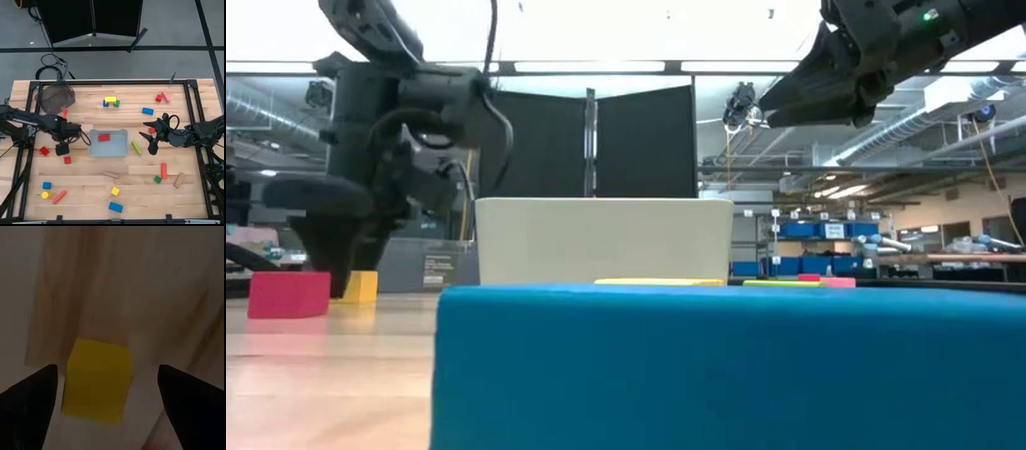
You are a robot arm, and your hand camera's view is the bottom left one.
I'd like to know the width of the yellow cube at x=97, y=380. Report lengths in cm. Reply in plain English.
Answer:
I'd put it at 2.8cm.
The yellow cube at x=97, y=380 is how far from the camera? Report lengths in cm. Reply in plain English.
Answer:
Close to 8.8cm.
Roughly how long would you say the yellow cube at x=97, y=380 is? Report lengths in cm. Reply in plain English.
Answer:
It's 4.0cm long.
